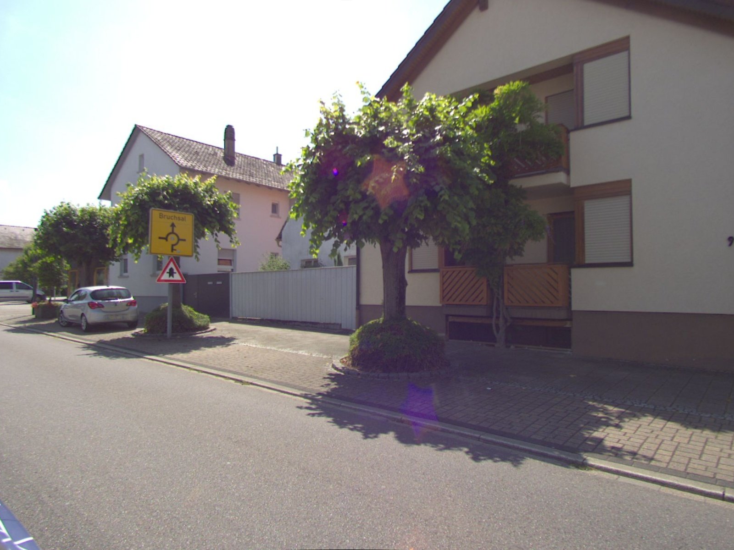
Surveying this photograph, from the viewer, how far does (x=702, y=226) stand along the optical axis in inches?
326

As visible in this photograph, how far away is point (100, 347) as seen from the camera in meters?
11.6

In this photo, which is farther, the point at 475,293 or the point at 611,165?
the point at 475,293

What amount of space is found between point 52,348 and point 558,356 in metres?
11.6

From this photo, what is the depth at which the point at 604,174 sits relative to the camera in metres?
9.32

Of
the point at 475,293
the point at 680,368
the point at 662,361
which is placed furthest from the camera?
the point at 475,293

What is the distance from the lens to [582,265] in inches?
375

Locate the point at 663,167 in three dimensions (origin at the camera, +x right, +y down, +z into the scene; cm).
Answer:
(547, -194, 869)

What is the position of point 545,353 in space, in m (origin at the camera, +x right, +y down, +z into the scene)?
(3.59, 1.54, 9.37)

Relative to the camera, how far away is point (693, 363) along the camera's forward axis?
8299 millimetres

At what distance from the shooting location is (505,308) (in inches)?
409

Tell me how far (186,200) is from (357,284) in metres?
5.65

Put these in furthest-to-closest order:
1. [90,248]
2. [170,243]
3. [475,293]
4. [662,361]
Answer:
[90,248] > [170,243] > [475,293] > [662,361]

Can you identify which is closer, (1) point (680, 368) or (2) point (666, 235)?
(1) point (680, 368)

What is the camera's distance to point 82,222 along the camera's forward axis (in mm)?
18178

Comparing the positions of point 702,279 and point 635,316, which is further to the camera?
point 635,316

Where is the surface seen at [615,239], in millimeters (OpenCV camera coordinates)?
(4897, -677, 9219)

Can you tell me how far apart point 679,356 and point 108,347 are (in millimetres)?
12439

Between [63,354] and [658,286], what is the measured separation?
39.8ft

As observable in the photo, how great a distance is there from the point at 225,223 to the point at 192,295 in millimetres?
7112

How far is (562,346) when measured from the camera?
979 centimetres

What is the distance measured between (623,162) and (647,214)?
108 cm

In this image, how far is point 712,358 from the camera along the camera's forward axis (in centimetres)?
816
